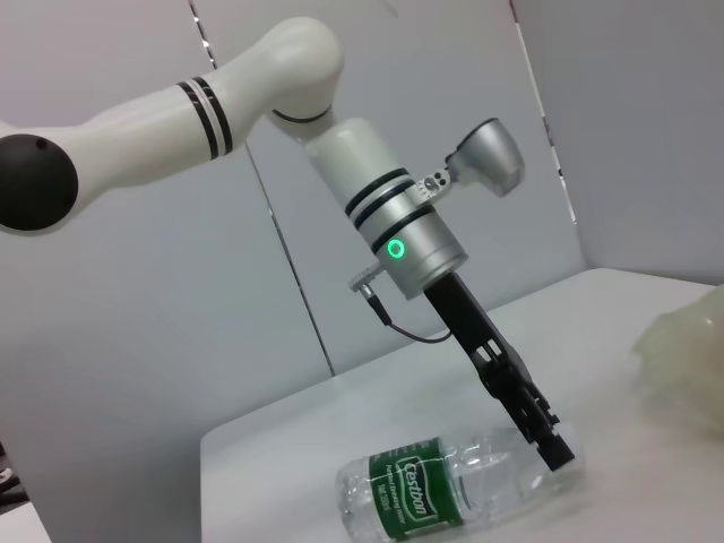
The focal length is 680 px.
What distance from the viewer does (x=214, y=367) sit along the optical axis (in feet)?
2.911

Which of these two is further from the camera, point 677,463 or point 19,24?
point 19,24

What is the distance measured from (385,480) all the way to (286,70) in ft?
0.951

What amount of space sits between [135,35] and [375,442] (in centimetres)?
54.4

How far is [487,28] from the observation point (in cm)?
91.5

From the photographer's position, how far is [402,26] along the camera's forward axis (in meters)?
0.886

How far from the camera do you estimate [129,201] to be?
835 mm

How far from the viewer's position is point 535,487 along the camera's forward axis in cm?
50.4

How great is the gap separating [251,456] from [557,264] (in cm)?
51.2

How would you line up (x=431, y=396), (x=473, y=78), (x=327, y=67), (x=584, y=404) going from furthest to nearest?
1. (x=473, y=78)
2. (x=431, y=396)
3. (x=584, y=404)
4. (x=327, y=67)

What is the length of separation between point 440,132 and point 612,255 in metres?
0.289

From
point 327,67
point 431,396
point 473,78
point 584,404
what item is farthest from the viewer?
point 473,78

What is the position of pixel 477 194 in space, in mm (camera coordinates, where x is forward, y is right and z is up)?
(947, 150, 109)

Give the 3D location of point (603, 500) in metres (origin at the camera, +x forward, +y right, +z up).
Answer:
(0.471, 0.159, -0.155)

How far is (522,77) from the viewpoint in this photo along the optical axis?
36.90 inches

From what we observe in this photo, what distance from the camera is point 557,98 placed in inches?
36.00

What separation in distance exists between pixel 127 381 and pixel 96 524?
18.9 cm

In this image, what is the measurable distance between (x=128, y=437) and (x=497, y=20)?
2.369 ft

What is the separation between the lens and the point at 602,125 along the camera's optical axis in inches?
33.53

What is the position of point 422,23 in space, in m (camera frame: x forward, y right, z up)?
(0.893, 0.068, 0.324)

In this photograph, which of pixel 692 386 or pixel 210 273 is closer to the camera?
pixel 692 386

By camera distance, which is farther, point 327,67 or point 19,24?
point 19,24

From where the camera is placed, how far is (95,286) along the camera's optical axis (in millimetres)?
838
